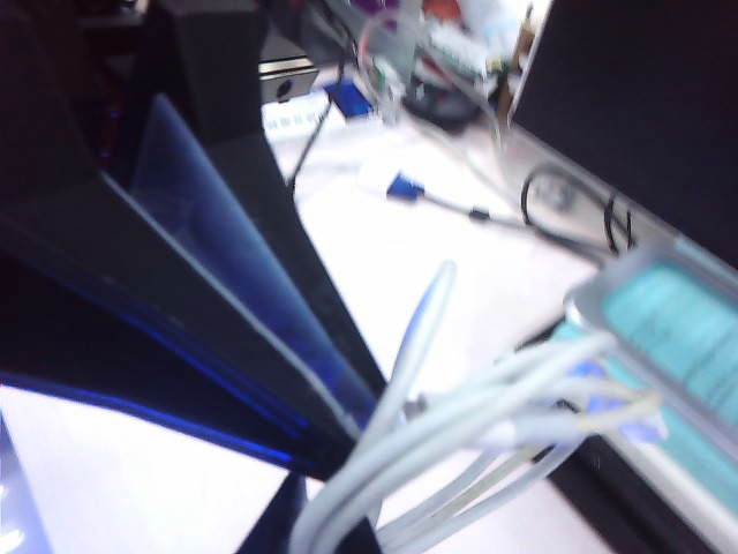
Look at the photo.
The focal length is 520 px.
Compute the depth of the spot at <97, 416> in camera coordinates.
A) 65.4 cm
B) 42.0 cm
C) 158.6 cm
D) 101.8 cm
B
What's the extra depth of the spot at <557, 193> beyond the spot at <62, 298>?
A) 23.7 cm
B) 55.5 cm
C) 36.2 cm
B
So which is further, the spot at <421, 215> or the spot at <5, 271>?
A) the spot at <421, 215>
B) the spot at <5, 271>
A
